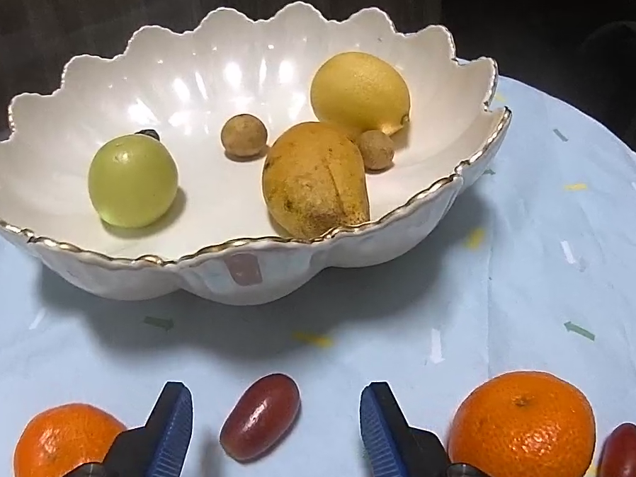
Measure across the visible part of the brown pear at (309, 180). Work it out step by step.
Real size ≈ 4.8 cm
Edges: (262, 195), (363, 165)
Apparent size = √((363 - 262)² + (195 - 165)²) = 105 px
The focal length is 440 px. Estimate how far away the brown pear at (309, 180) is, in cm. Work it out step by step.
Distance = focal length · real size / apparent size = 440 · 4.8 / 105 = 20.1 cm
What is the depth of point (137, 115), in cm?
28.5
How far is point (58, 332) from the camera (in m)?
0.18
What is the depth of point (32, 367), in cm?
17.0
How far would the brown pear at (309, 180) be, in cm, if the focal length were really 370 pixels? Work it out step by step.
Distance = focal length · real size / apparent size = 370 · 4.8 / 105 = 16.9 cm
